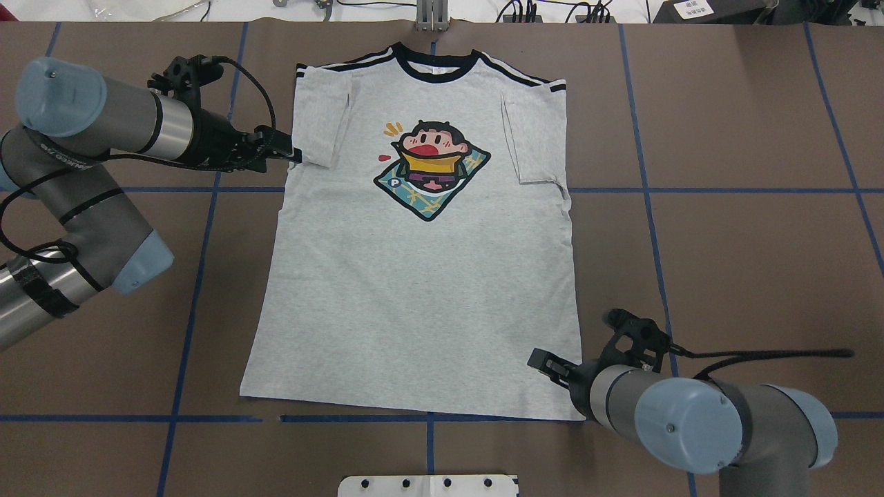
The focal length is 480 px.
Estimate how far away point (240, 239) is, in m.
0.86
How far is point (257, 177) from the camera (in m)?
0.90
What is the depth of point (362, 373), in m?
0.78
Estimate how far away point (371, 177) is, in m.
0.90
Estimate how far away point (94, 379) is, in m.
0.77
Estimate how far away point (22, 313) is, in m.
0.51
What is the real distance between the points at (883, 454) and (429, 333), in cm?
73.2
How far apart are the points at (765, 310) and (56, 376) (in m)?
1.17
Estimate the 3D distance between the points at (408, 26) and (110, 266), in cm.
74.9
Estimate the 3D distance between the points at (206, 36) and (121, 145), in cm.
61.1
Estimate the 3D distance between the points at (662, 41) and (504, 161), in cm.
46.0
